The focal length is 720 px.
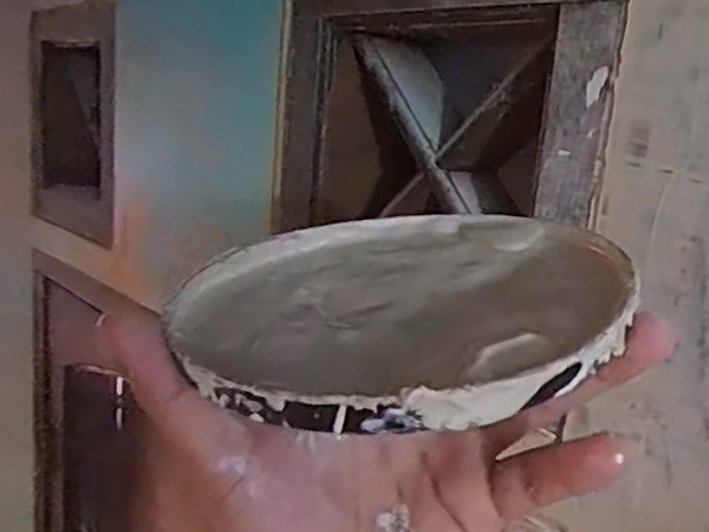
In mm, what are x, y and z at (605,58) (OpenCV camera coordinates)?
(139, -115, 400)

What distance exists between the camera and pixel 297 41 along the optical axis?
2.006ft

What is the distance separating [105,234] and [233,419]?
75.7 cm

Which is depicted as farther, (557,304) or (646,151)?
(646,151)

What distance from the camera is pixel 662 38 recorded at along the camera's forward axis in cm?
37.3

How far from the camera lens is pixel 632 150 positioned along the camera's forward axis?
391 mm

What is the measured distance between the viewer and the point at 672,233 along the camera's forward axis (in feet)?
1.239

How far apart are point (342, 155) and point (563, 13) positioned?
9.43 inches

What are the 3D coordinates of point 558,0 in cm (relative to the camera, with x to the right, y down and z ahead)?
(11.8, -15.4, 42.0)

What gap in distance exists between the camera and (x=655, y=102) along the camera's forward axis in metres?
0.378

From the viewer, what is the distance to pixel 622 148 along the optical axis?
397mm

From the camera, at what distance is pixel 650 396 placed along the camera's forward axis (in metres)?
0.392

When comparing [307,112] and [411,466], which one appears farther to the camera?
[307,112]

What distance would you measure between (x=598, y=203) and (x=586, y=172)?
0.020m

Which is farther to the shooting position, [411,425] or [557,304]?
[557,304]

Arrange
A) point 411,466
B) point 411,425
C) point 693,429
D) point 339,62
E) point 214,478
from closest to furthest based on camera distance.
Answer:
1. point 411,425
2. point 214,478
3. point 411,466
4. point 693,429
5. point 339,62

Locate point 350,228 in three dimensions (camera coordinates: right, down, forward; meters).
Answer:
(-0.002, -0.016, 0.303)

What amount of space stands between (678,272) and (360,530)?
23.2cm

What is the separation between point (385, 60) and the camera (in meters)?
0.569

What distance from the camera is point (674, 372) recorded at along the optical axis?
379mm

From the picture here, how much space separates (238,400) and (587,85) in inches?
12.16

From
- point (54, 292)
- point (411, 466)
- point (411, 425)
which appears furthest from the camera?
point (54, 292)
